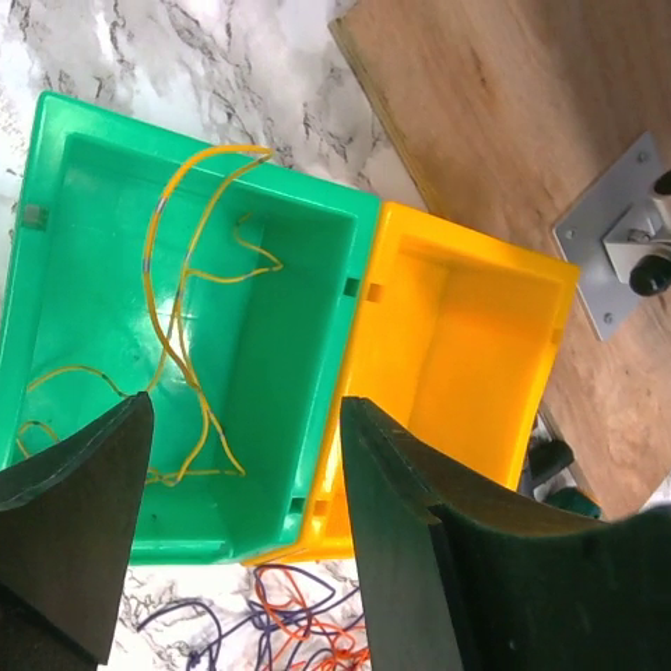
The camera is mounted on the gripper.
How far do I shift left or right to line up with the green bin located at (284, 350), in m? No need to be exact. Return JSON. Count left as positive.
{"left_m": -0.01}
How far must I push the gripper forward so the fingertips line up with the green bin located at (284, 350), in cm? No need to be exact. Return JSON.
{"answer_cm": 7}
